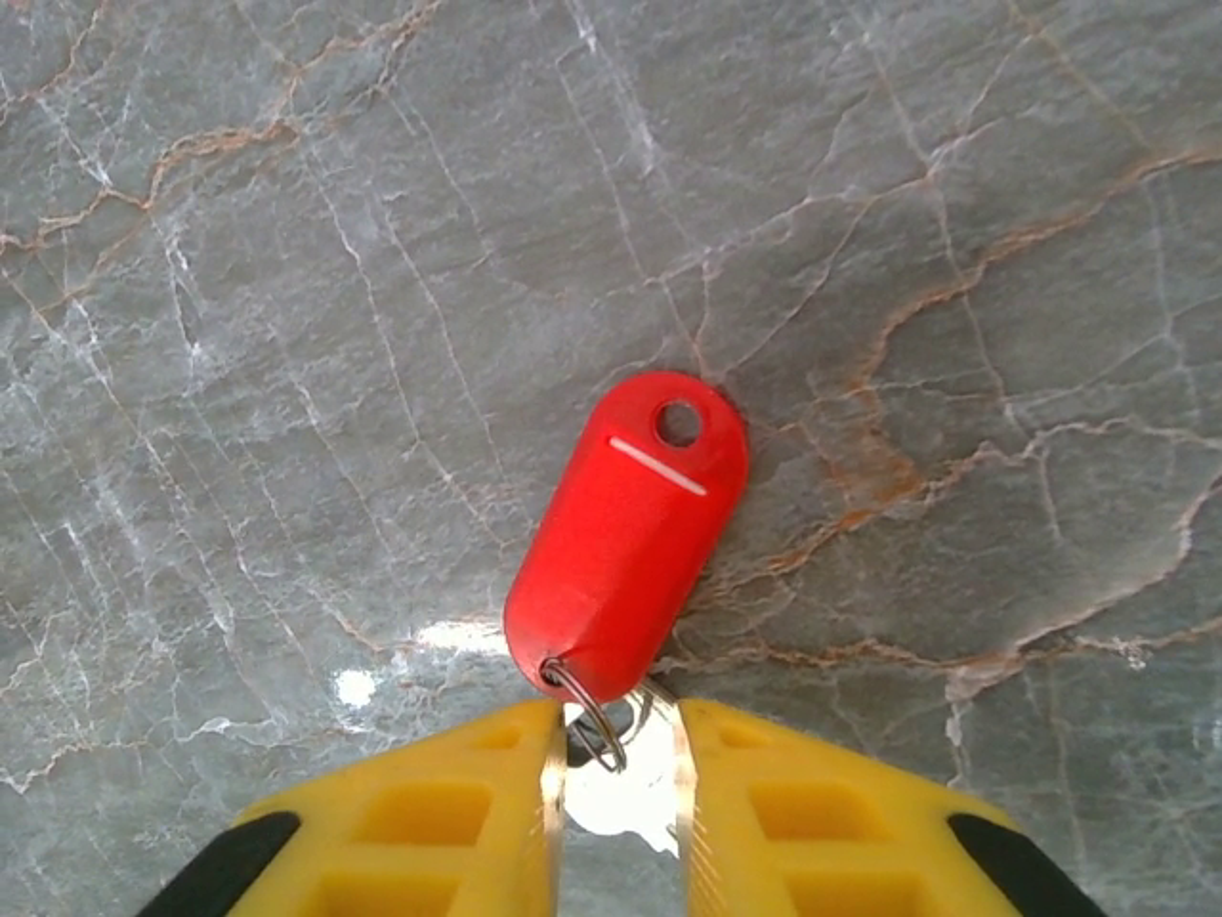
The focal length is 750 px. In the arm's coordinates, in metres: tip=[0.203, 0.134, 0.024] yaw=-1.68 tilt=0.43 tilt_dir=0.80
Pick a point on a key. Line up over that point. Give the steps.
Key: pixel (629, 793)
Where the gripper would land: (643, 699)
Error right in the image ≈ -0.003 m
Error up in the image ≈ -0.018 m
Image right, in the arm's axes = (cos(yaw), sin(yaw)) = (cos(-1.68), sin(-1.68)) = (-0.109, -0.994)
Image up, in the arm's axes = (-sin(yaw), cos(yaw)) = (0.994, -0.109)
Move = error right * image right + error up * image up = -0.003 * (-0.109, -0.994) + (-0.018) * (0.994, -0.109) = (-0.018, 0.005) m
Target = tip + move = (0.203, 0.134) + (-0.018, 0.005) = (0.185, 0.139) m
Distance to move = sqrt((-0.018)^2 + 0.005^2) = 0.019 m
Lined up before the move (within 0.02 m)? 0.019 < 0.02, so yes
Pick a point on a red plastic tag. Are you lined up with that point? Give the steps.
Red plastic tag: pixel (627, 533)
Where the gripper would land: (643, 699)
Error right in the image ≈ -0.001 m
Error up in the image ≈ 0.024 m
Image right, in the arm's axes = (cos(yaw), sin(yaw)) = (cos(-1.68), sin(-1.68)) = (-0.109, -0.994)
Image up, in the arm's axes = (-sin(yaw), cos(yaw)) = (0.994, -0.109)
Move = error right * image right + error up * image up = -0.001 * (-0.109, -0.994) + 0.024 * (0.994, -0.109) = (0.024, -0.002) m
Target = tip + move = (0.203, 0.134) + (0.024, -0.002) = (0.227, 0.132) m
Distance to move = sqrt(0.024^2 + (-0.002)^2) = 0.024 m
Lined up (within 0.02 m)? 0.024 >= 0.02, so no
